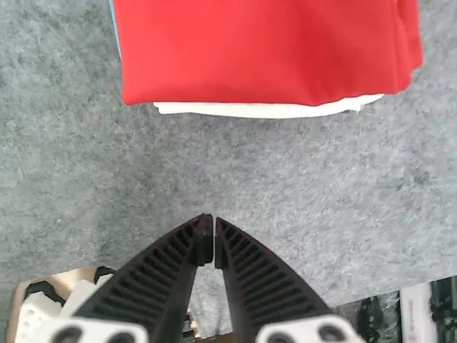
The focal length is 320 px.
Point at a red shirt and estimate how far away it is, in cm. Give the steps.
Location: (263, 51)
Edges: (121, 52), (421, 52)
Size in pixels = 421 - 121 = 300 px
True size: about 13.6 cm
Distance = focal length * true size / size in pixels = 320 * 13.6 / 300 = 14.5 cm
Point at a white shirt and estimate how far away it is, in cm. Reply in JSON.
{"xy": [258, 110], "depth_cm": 19.4}
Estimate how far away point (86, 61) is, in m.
0.213
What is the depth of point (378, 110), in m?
0.243
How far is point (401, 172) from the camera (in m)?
0.259
